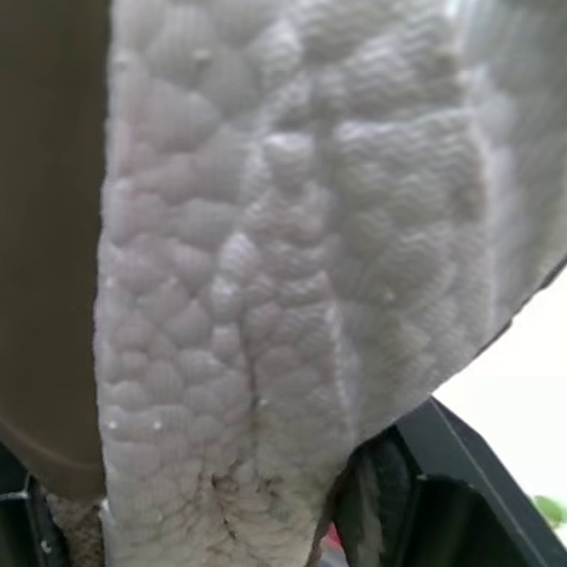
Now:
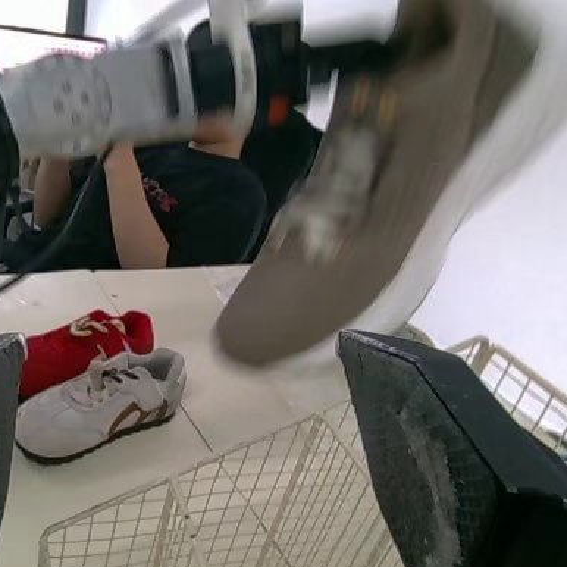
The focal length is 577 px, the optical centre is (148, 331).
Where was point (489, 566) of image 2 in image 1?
on the gripper
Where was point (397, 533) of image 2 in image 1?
on the gripper
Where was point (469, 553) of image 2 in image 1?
on the gripper
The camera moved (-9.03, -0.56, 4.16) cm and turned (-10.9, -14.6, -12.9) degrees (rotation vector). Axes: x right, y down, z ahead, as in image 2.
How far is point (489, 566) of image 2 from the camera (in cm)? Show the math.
Match in image 1: it moves with the camera, so can't triangulate
Depth ≈ 6.3 cm
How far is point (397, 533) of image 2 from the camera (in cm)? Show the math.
Match in image 1: it moves with the camera, so can't triangulate
Depth ≈ 7.9 cm
